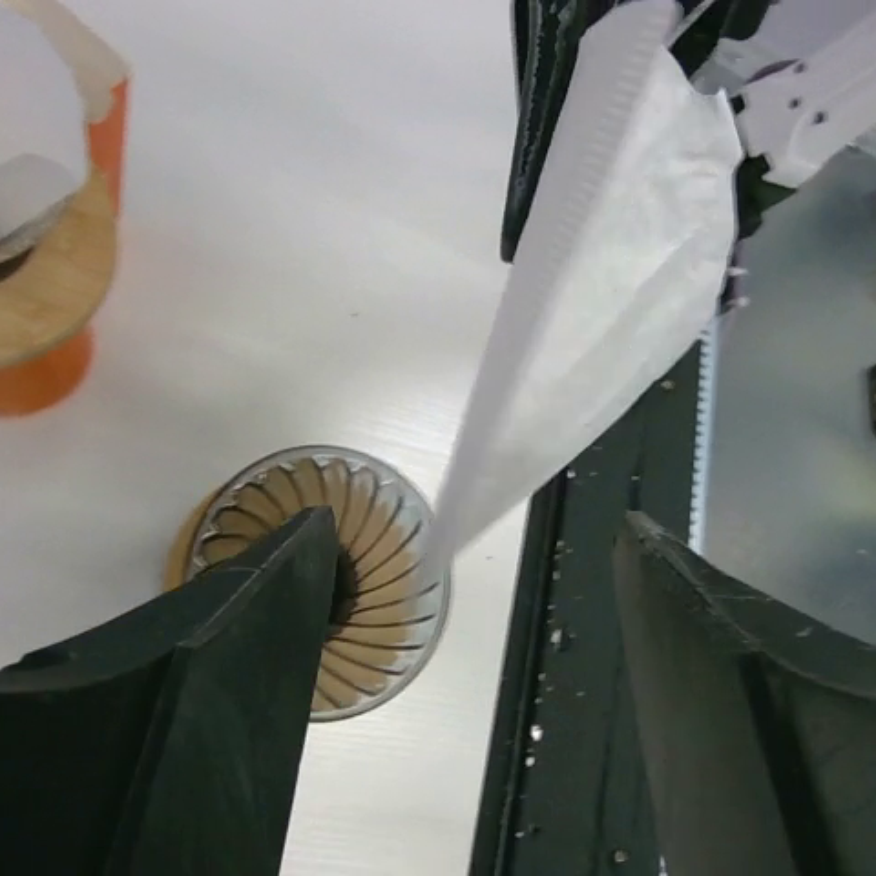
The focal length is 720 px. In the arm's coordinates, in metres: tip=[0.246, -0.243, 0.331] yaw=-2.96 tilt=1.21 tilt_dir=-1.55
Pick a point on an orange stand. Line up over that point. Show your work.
Orange stand: at (10, 294)
Spot straight below the gripper: (470, 530)
Gap right in the picture ≈ -0.134 m
Gap up in the picture ≈ 0.114 m
Picture right, in the arm's axes = (cos(yaw), sin(yaw)) = (cos(-2.96), sin(-2.96)) = (-0.984, -0.181)
Picture up, in the arm's axes = (-sin(yaw), cos(yaw)) = (0.181, -0.984)
Move = gap right × picture right + gap up × picture up = -0.134 × (-0.984, -0.181) + 0.114 × (0.181, -0.984) = (0.152, -0.088) m
Target = tip + move = (0.246, -0.243) + (0.152, -0.088) = (0.398, -0.331) m
Distance to move = √(0.152² + (-0.088)²) = 0.176 m
Lined up before the move (within 0.02 m)? 0.176 ≥ 0.02, so no
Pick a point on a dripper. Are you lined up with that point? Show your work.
Dripper: at (367, 584)
Spot straight below the gripper: (470, 530)
Gap right in the picture ≈ 0.028 m, ignoring height (the point only appears left of the landing spot because of the viewpoint)
Gap up in the picture ≈ 0.009 m, ignoring height (the point only appears below the landing spot because of the viewpoint)
Picture right, in the arm's axes = (cos(yaw), sin(yaw)) = (cos(-2.96), sin(-2.96)) = (-0.984, -0.181)
Picture up, in the arm's axes = (-sin(yaw), cos(yaw)) = (0.181, -0.984)
Move = gap right × picture right + gap up × picture up = 0.028 × (-0.984, -0.181) + 0.009 × (0.181, -0.984) = (-0.026, -0.014) m
Target = tip + move = (0.246, -0.243) + (-0.026, -0.014) = (0.220, -0.257) m
Distance to move = √((-0.026)² + (-0.014)²) = 0.030 m
Lined up (within 0.02 m)? 0.030 ≥ 0.02, so no
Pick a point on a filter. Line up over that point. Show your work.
Filter: at (603, 294)
Spot straight below the gripper: (470, 530)
Gap right in the picture ≈ 0.008 m
Gap up in the picture ≈ 0.035 m
Picture right, in the arm's axes = (cos(yaw), sin(yaw)) = (cos(-2.96), sin(-2.96)) = (-0.984, -0.181)
Picture up, in the arm's axes = (-sin(yaw), cos(yaw)) = (0.181, -0.984)
Move = gap right × picture right + gap up × picture up = 0.008 × (-0.984, -0.181) + 0.035 × (0.181, -0.984) = (-0.002, -0.036) m
Target = tip + move = (0.246, -0.243) + (-0.002, -0.036) = (0.244, -0.279) m
Distance to move = √((-0.002)² + (-0.036)²) = 0.036 m
Lined up before the move (within 0.02 m)? 0.036 ≥ 0.02, so no
